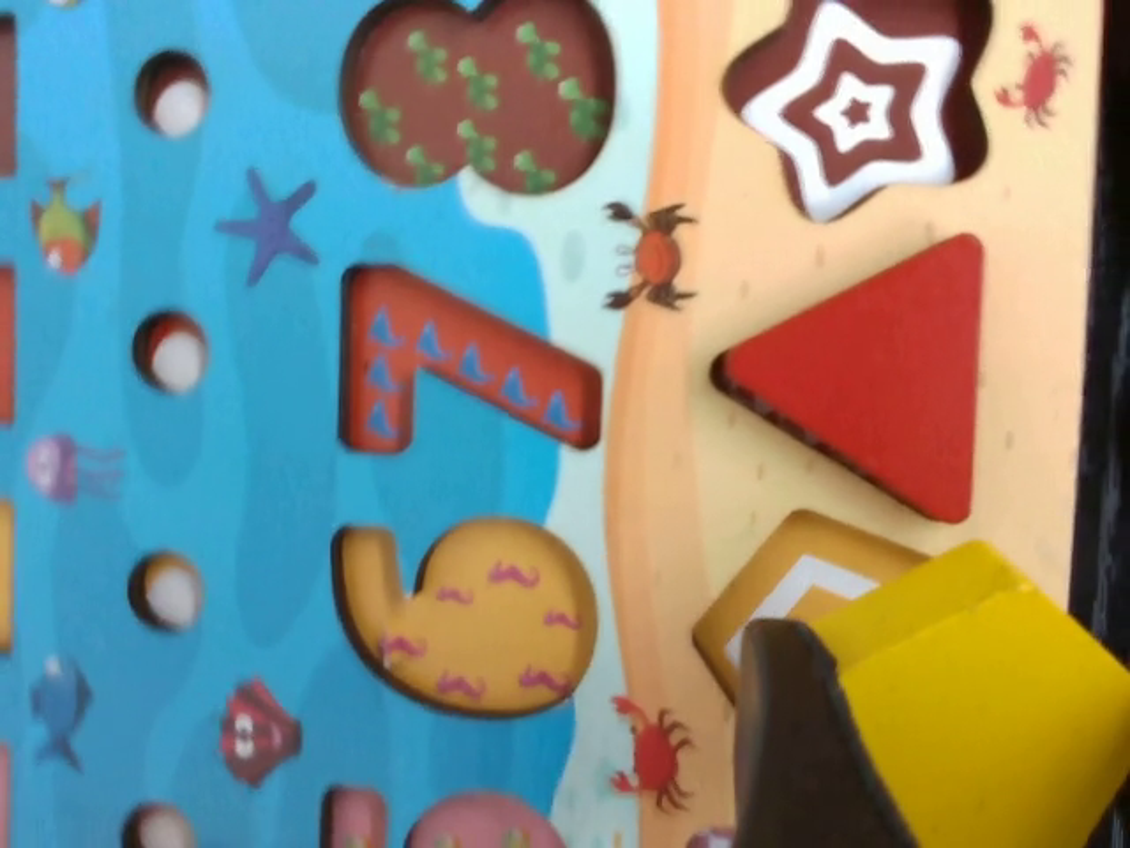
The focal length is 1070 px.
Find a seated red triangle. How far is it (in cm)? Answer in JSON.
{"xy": [874, 378], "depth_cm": 13.4}
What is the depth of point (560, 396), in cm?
14.7
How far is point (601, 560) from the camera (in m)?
0.15
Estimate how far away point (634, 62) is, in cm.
14.3
